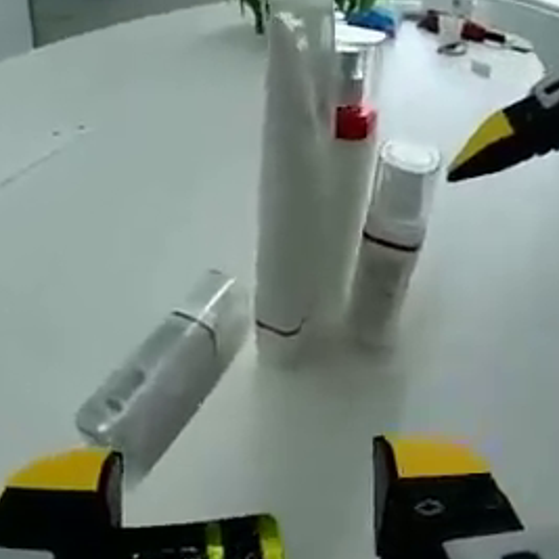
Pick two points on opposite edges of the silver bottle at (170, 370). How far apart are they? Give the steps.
Real size ≈ 4.5 cm
Edge pixels: (140, 343), (204, 401)
Apparent size = √((204 - 140)² + (401 - 343)²) = 86 px
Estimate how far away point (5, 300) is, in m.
0.281
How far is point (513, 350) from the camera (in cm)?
24.1
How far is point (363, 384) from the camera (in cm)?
23.0
